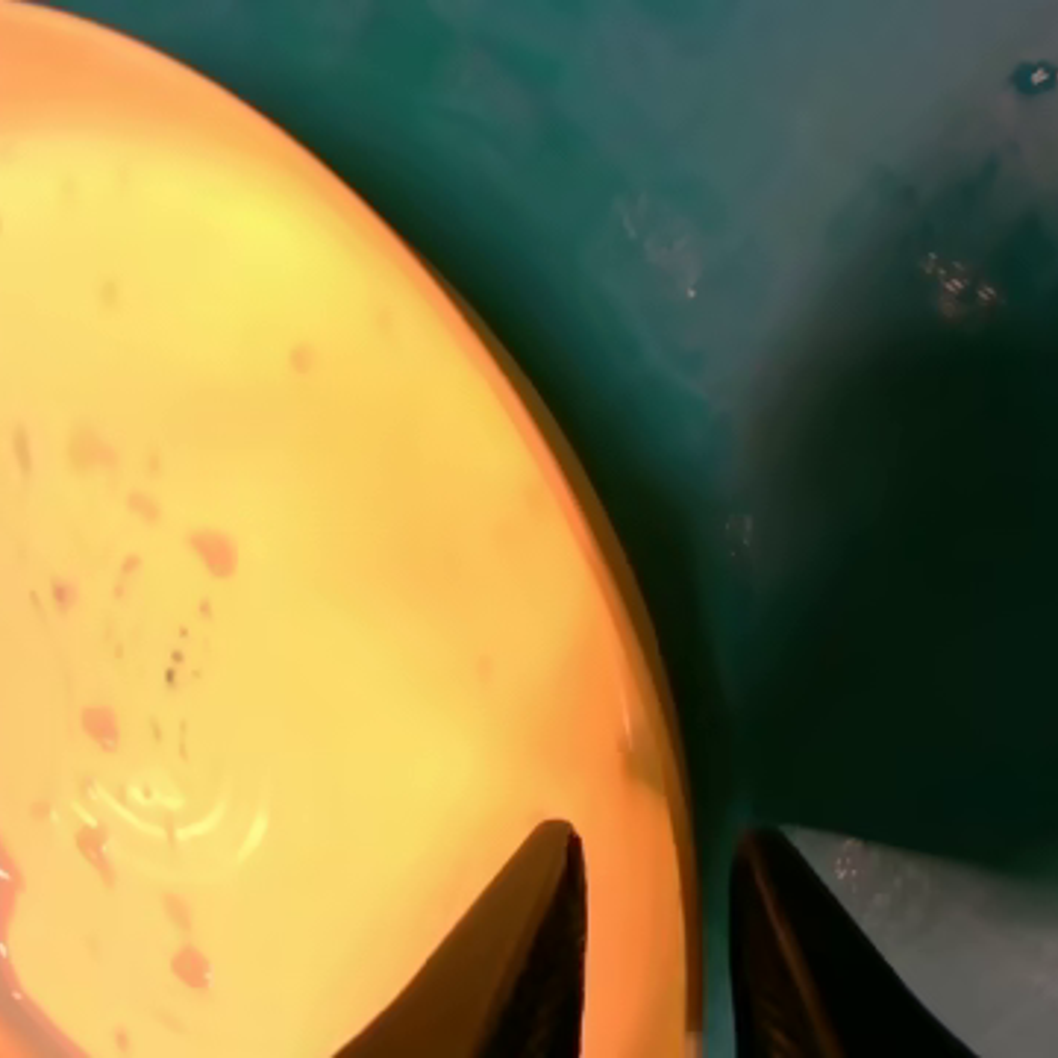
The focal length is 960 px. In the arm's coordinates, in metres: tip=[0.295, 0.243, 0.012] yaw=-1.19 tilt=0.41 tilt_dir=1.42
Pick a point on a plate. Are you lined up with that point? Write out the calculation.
Plate: pixel (163, 530)
Where the gripper would land: (685, 822)
Offset right in the image ~ -0.074 m
Offset up in the image ~ 0.026 m
Image right, in the arm's axes = (cos(yaw), sin(yaw)) = (cos(-1.19), sin(-1.19)) = (0.372, -0.928)
Image up, in the arm's axes = (-sin(yaw), cos(yaw)) = (0.928, 0.372)
Move = offset right * image right + offset up * image up = -0.074 * (0.372, -0.928) + 0.026 * (0.928, 0.372) = (-0.003, 0.078) m
New position = tip + move = (0.295, 0.243) + (-0.003, 0.078) = (0.292, 0.321) m
Length of the move = sqrt((-0.003)**2 + 0.078**2) = 0.078 m
Lined up (within 0.02 m)? 0.078 >= 0.02, so no
